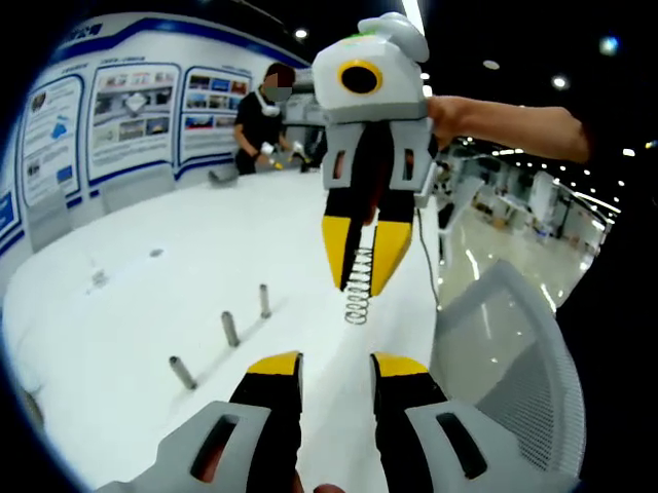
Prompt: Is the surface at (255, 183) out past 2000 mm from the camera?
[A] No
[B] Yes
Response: [A] No

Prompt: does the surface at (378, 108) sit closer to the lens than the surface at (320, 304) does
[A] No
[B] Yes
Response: [B] Yes

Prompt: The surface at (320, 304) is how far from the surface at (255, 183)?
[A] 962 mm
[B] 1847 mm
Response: [A] 962 mm

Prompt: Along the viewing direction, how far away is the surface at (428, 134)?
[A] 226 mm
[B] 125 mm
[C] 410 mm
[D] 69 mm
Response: [B] 125 mm

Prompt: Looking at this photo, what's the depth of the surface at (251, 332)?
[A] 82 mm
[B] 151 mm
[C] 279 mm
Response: [C] 279 mm

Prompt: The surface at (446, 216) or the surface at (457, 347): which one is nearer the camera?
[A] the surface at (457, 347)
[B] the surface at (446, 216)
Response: [A] the surface at (457, 347)

